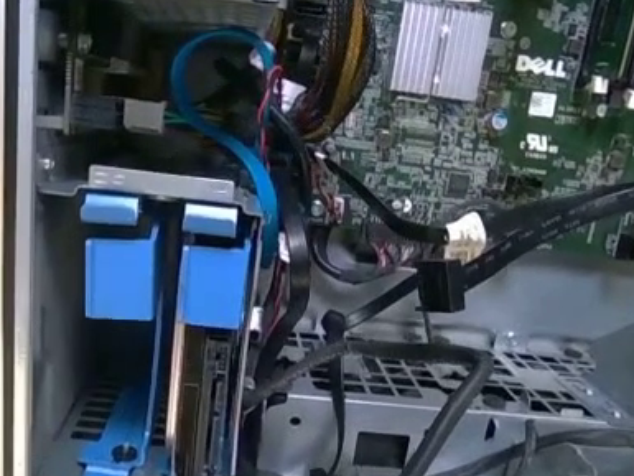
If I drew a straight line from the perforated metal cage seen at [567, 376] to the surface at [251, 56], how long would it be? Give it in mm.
Roughly 232 mm in a straight line.
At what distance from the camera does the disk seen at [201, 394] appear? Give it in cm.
Estimated at 21.8 cm.
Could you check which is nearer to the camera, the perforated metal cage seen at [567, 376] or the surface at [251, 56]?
The surface at [251, 56] is the nearer one.
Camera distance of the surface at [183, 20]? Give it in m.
Its depth is about 0.231 m.
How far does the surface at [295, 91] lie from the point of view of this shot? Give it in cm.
The depth is 28.7 cm.
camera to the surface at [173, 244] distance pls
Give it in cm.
Close to 21.2 cm.
